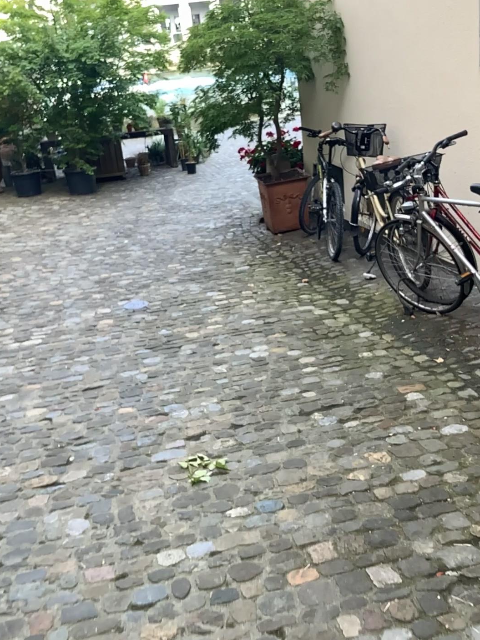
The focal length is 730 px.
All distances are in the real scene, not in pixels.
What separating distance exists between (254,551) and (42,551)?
75cm

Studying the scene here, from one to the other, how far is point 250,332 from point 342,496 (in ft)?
6.62

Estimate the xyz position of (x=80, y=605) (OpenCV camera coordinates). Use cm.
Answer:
(-49, 88, 233)

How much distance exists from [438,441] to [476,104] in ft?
8.32

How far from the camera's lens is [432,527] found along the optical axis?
2.50m

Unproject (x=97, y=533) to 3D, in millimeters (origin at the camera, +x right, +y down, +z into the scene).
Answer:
(-512, 768, 2692)

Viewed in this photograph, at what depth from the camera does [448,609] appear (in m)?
2.13

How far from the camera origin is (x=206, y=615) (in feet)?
7.25

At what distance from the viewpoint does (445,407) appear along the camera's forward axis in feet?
11.0

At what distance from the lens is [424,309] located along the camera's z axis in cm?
457

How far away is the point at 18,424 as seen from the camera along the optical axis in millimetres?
3666

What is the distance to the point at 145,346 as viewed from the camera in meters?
4.60

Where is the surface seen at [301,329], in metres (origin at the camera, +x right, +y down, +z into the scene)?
(0.39, 0.06, 4.61)

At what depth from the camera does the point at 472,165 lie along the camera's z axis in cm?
472

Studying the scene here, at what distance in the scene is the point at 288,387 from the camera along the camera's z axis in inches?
149

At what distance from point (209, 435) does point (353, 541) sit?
1044 mm

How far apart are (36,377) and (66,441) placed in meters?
0.96
